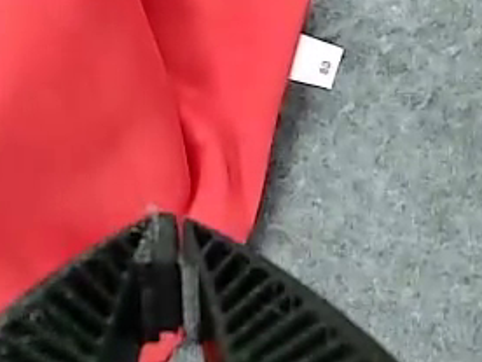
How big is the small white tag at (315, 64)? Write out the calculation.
Real size ≈ 1.5 cm
Endpoints: (310, 85), (322, 41)
Size in pixels = √((322 - 310)² + (85 - 41)²) = 46 px
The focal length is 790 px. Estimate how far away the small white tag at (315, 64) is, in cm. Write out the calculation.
Depth = focal length × real size / size in pixels = 790 × 1.5 / 46 = 25.8 cm
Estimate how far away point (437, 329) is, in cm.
28.5
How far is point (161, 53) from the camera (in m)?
0.252
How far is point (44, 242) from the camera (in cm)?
22.7
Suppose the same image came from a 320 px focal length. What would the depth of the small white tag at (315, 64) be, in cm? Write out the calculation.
Depth = focal length × real size / size in pixels = 320 × 1.5 / 46 = 10.4 cm
